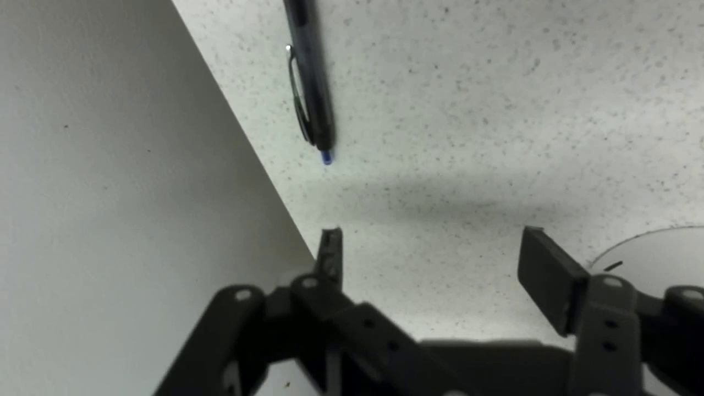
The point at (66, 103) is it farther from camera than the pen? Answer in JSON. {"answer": true}
